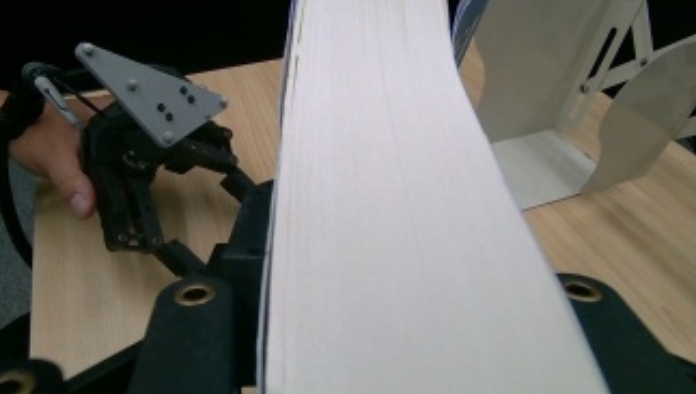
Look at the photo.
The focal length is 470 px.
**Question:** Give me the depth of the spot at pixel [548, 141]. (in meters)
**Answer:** 0.478

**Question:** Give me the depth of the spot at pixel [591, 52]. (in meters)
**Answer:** 0.434

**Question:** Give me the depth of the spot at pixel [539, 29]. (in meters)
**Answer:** 0.391

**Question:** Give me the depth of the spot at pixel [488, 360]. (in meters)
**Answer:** 0.062

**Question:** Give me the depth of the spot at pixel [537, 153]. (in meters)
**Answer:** 0.462

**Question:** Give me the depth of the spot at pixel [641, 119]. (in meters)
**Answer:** 0.349

